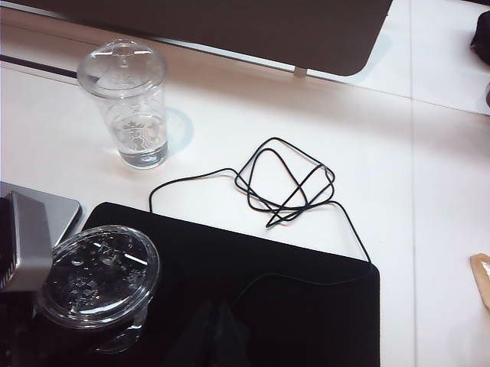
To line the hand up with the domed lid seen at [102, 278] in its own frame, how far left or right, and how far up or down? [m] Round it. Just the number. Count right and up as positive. (-0.12, -0.14)
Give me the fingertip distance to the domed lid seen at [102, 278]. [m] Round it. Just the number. 0.23
